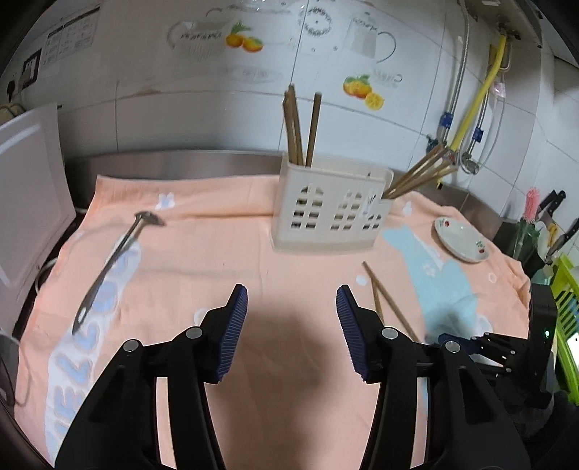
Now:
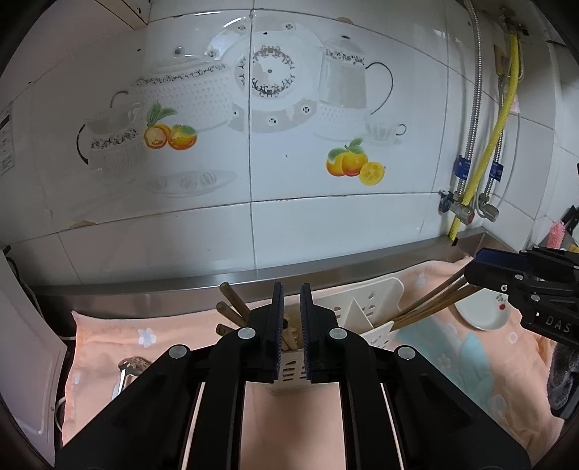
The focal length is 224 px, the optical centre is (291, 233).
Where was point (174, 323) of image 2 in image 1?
[198, 187]
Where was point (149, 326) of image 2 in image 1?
[173, 190]
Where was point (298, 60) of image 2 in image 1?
[334, 20]
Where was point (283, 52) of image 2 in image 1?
[326, 13]
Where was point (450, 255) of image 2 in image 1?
[436, 199]
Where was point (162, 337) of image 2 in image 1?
[181, 202]
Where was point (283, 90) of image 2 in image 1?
[322, 34]
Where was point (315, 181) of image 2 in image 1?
[334, 94]
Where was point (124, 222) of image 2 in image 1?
[187, 94]
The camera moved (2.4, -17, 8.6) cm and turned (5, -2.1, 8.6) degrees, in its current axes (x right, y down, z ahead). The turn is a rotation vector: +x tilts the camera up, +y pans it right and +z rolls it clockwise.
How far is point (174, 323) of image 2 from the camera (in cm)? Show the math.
Match in image 1: (198, 187)
Lens distortion: too large to triangulate
Estimated depth: about 30.0 cm
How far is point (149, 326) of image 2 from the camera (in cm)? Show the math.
Match in image 1: (173, 190)
Lens distortion: too large to triangulate
Estimated depth: about 29.3 cm
